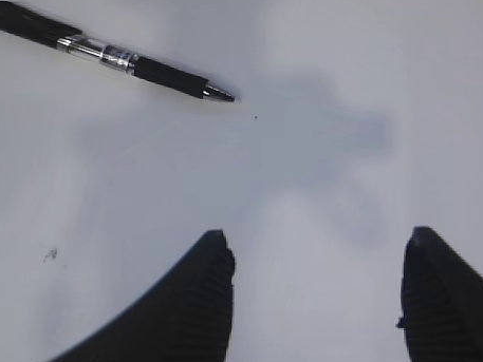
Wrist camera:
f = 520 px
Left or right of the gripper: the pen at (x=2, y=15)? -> left
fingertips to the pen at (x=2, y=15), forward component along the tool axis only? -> 18.3 cm
